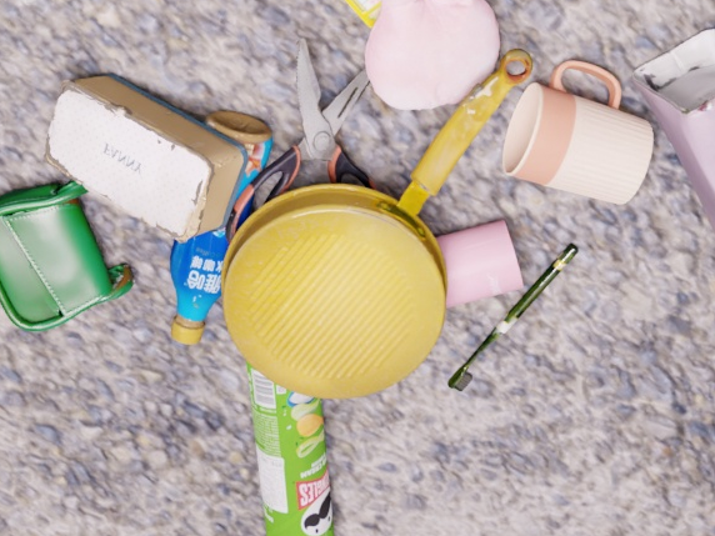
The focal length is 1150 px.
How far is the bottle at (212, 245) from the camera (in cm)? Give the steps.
Endpoints: (244, 113), (184, 344)
Actual span ~ 21.6 cm
Span in the image = sqrt((244 - 184)**2 + (344 - 113)**2) = 239 px
Distance = focal length * actual span / span in the image = 1150 * 21.6 / 239 = 103.9 cm
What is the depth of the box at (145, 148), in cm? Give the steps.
Endpoints: (55, 109), (231, 203)
Actual span ~ 17.1 cm
Span in the image = sqrt((231 - 55)**2 + (203 - 109)**2) = 200 px
Distance = focal length * actual span / span in the image = 1150 * 17.1 / 200 = 98.3 cm
